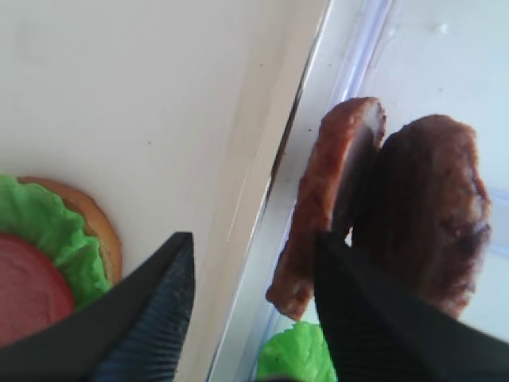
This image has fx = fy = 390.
**Question:** If the camera photo were rotated 180 degrees, which side of the lettuce leaf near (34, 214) would the meat patty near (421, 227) appear on: left or right?
[a] left
[b] right
**Answer:** [a]

**Question:** Would it be incorrect to say the lettuce leaf sits farther from the lens than the meat patty?
[a] yes
[b] no
**Answer:** [b]

**Question:** If this photo were rotated a quarter turn clockwise, which part would the meat patty end up in, top or bottom?
[a] bottom
[b] top
**Answer:** [a]

**Question:** Would shoving the lettuce leaf leftward bring it closer to the middle of the picture?
[a] yes
[b] no
**Answer:** [b]

